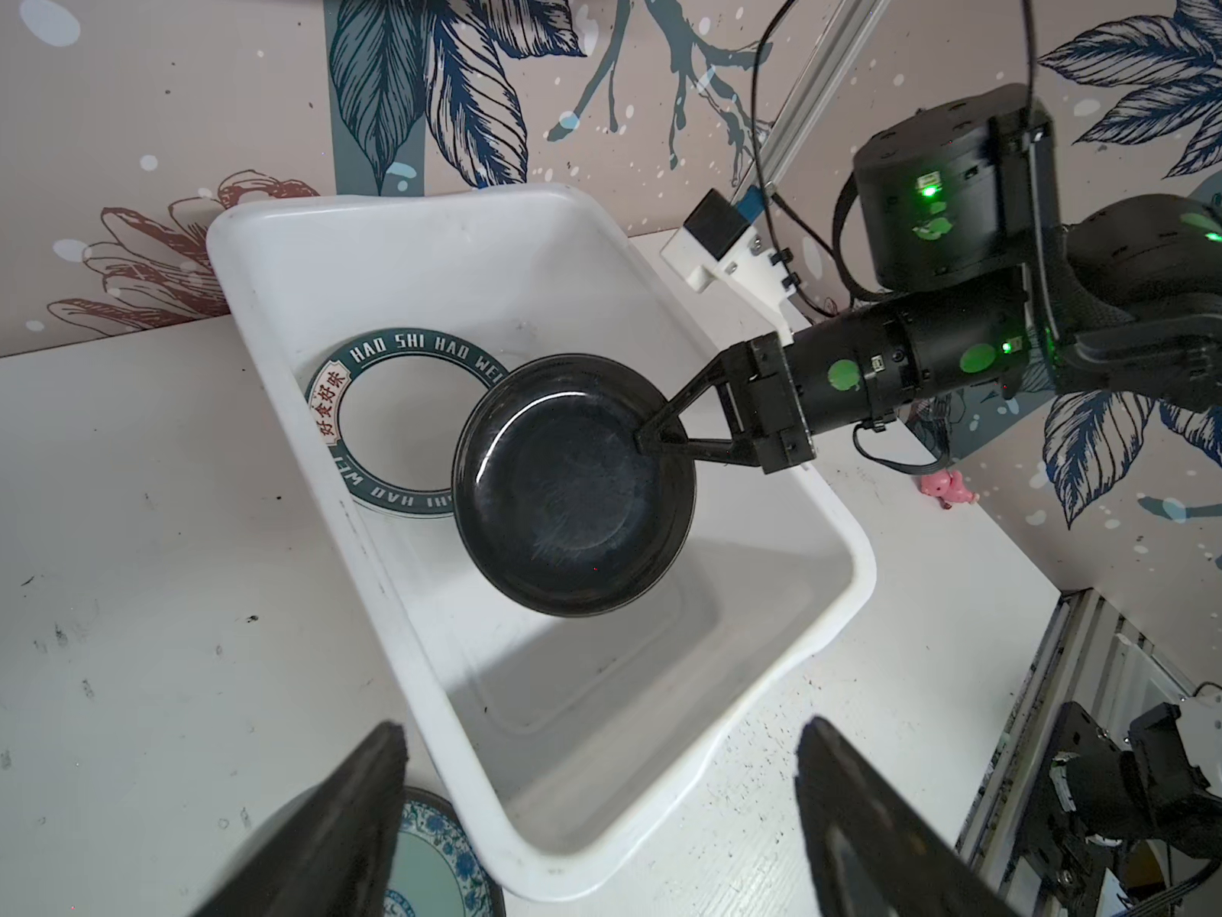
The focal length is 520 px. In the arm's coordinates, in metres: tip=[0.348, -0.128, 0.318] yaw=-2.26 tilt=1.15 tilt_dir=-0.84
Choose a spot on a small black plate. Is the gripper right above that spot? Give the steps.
Small black plate: pixel (575, 510)
Going straight down, the gripper lands at: (472, 820)
Error right in the picture ≈ 0.046 m
Error up in the picture ≈ 0.156 m
Picture right, in the arm's axes = (cos(yaw), sin(yaw)) = (cos(-2.26), sin(-2.26)) = (-0.636, -0.772)
Picture up, in the arm's axes = (-sin(yaw), cos(yaw)) = (0.772, -0.636)
Move = error right × picture right + error up × picture up = 0.046 × (-0.636, -0.772) + 0.156 × (0.772, -0.636) = (0.091, -0.135) m
Goal = tip + move = (0.348, -0.128) + (0.091, -0.135) = (0.439, -0.263) m
Distance to move = √(0.091² + (-0.135)²) = 0.163 m
Lined up (within 0.02 m)? 0.163 ≥ 0.02, so no
